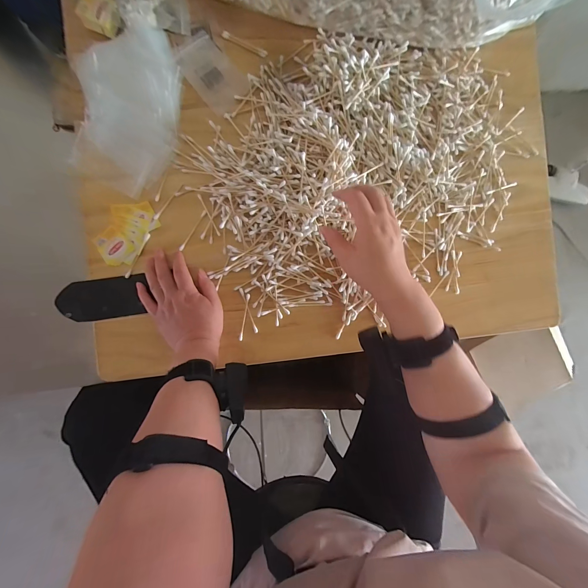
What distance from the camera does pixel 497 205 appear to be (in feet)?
1.577

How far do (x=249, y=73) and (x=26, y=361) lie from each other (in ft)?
3.740

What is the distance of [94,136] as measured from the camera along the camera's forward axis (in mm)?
395

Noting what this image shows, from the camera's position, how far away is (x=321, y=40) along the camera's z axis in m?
0.439

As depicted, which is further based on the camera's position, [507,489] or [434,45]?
[434,45]

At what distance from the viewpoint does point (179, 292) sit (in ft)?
1.296

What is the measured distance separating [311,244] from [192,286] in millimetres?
191

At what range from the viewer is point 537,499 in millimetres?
228

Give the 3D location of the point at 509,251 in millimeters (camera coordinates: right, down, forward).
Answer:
(374, -73, 483)

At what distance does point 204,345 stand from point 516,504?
1.178ft

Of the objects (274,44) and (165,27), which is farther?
(274,44)

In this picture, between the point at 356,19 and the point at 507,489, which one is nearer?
the point at 507,489

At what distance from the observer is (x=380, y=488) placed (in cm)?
49.6

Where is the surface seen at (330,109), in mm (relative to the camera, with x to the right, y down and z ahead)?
(56, -285, 429)

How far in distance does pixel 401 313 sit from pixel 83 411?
49.7cm

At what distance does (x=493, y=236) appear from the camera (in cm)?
48.1

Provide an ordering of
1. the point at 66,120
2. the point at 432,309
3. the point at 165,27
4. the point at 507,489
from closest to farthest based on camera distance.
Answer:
1. the point at 507,489
2. the point at 432,309
3. the point at 165,27
4. the point at 66,120

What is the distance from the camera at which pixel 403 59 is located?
455 mm

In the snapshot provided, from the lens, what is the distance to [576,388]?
1006 mm

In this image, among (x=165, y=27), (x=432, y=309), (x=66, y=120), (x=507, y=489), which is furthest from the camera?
(x=66, y=120)

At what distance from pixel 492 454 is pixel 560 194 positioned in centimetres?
120.1

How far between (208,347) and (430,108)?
518 mm

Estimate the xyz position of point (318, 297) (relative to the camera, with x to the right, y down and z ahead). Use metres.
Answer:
(0.040, 0.006, 0.447)
